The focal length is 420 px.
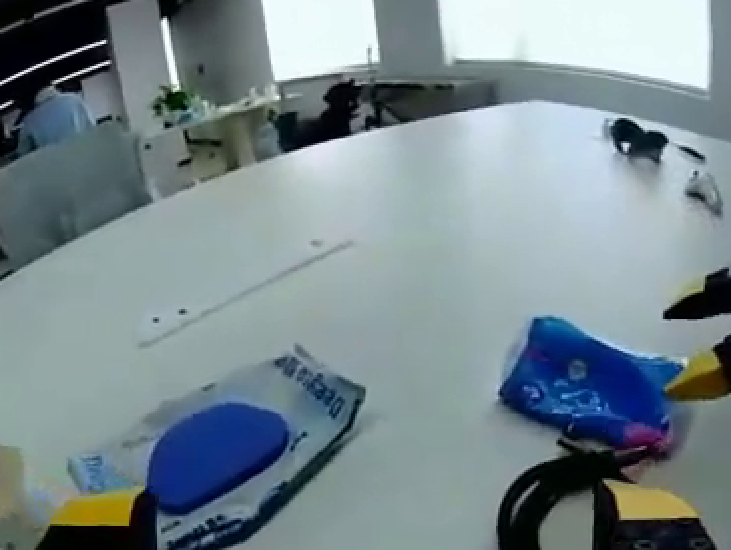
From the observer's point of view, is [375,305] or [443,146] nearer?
[375,305]

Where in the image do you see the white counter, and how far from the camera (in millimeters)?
[441,244], 521 millimeters

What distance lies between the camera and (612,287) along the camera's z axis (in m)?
0.40

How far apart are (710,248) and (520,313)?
1.186 ft

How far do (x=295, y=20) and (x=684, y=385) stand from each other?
14.481ft

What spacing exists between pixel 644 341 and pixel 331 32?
12.632 feet

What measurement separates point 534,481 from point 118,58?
6077 mm

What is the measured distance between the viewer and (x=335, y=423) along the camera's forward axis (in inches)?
10.80

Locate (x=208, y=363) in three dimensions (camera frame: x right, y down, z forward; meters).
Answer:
(-0.146, 0.080, 0.367)

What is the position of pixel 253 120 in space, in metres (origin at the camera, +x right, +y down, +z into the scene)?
(-0.954, -1.353, 3.407)

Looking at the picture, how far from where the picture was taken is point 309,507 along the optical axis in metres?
0.23

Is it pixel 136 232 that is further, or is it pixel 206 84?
pixel 206 84

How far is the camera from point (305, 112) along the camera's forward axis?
2.71 meters

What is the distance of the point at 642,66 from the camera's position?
1.69 meters

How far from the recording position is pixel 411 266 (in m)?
0.48

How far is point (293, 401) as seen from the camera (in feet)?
0.99

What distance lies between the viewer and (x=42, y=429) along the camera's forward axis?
0.986 ft

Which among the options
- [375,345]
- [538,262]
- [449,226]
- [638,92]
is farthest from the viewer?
[638,92]
